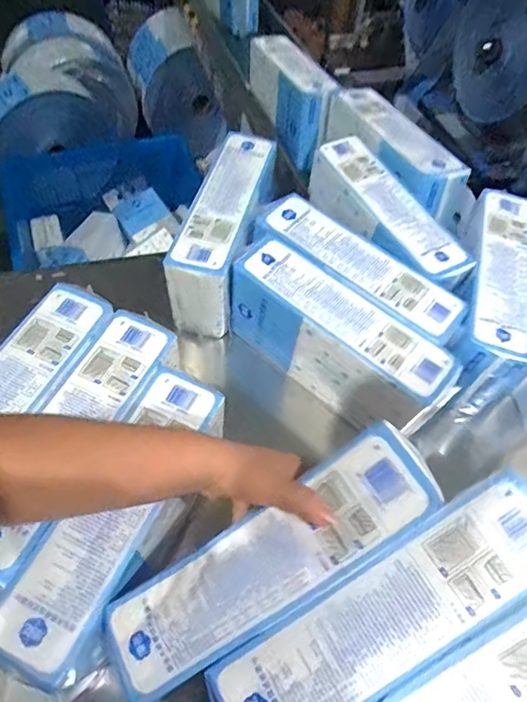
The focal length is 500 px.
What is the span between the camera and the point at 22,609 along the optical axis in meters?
0.442

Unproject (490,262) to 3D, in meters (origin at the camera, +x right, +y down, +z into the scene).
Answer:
(0.328, -0.127, 0.721)

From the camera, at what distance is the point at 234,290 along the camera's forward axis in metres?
0.709

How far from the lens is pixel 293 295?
66.2 cm

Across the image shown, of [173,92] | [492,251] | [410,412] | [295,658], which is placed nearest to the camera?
[295,658]

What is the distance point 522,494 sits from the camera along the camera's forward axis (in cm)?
42.2

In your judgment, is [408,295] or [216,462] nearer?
[216,462]

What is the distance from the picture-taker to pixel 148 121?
2.098 metres

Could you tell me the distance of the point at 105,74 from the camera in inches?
78.58

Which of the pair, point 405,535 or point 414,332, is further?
point 414,332

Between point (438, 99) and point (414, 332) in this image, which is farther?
point (438, 99)

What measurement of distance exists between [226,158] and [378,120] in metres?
0.310

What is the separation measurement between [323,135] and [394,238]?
371 mm

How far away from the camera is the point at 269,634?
1.360 ft

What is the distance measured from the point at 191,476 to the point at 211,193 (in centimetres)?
47.2

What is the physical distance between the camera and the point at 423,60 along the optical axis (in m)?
2.112

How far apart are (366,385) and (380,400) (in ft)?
0.093

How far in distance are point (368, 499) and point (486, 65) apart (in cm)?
190.1

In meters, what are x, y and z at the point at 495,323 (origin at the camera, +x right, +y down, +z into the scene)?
(0.308, -0.037, 0.663)

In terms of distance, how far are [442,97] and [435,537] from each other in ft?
7.191

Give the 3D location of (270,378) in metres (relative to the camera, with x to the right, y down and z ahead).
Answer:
(0.012, 0.045, 0.817)

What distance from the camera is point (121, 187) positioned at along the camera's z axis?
1614mm

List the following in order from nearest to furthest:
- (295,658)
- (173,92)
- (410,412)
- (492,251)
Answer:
(295,658)
(410,412)
(492,251)
(173,92)
